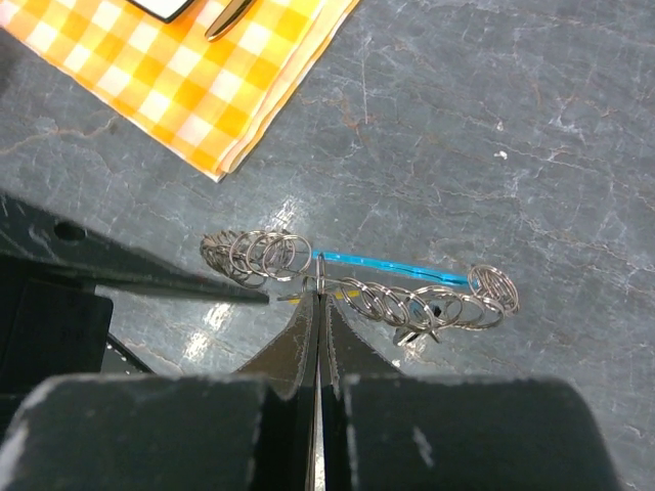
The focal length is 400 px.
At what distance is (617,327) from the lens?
12.83 inches

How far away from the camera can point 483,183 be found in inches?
13.62

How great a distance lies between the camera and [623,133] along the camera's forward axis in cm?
33.3

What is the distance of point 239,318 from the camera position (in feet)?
1.208

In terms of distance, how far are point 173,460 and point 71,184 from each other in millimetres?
449

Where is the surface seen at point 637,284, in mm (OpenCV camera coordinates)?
(256, 32, 326)

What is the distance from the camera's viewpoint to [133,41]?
39.0cm

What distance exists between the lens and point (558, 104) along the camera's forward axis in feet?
1.120

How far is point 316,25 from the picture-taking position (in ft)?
1.203

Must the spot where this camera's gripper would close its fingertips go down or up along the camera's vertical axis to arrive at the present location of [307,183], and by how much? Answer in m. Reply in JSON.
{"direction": "up", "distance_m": 0.078}

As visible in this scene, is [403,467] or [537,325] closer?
[403,467]

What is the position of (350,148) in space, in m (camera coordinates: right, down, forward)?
(0.023, -0.088, 0.363)

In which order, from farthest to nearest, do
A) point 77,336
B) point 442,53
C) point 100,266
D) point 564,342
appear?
point 442,53
point 564,342
point 77,336
point 100,266

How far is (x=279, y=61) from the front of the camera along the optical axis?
37.0cm

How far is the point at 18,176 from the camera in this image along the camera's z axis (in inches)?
16.01

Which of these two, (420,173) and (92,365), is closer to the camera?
(92,365)

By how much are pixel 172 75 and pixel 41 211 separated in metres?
0.301

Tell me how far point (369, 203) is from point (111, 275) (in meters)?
0.250

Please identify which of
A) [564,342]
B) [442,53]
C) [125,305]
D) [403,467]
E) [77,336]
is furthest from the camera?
[125,305]

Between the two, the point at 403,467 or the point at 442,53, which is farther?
the point at 442,53

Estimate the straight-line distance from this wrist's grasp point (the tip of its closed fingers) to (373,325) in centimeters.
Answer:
21.3

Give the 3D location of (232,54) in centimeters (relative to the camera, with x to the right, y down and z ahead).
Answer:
(-8.8, -18.2, 37.7)

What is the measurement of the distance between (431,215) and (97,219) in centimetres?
32.0

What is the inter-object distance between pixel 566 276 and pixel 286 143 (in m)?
0.270

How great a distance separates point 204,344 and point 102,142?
22.5 cm

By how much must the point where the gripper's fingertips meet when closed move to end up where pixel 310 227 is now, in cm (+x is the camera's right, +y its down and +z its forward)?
(-1.2, -3.8, 21.5)

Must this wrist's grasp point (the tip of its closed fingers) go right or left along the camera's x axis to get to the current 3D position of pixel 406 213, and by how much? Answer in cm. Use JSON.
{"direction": "right", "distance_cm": 7.3}
